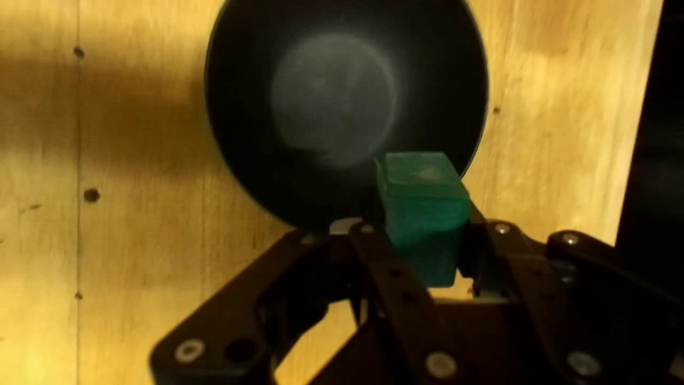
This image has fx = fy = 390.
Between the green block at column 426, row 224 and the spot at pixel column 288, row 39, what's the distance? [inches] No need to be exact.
8 inches.

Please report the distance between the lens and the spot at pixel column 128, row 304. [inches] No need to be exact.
11 inches.

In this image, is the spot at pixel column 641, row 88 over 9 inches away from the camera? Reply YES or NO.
YES.

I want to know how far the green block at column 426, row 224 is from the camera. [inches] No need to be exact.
6 inches.

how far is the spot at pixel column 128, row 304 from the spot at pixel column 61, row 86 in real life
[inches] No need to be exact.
6 inches.

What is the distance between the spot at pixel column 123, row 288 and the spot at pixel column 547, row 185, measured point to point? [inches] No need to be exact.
14 inches.

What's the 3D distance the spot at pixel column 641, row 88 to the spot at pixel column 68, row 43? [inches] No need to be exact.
18 inches.

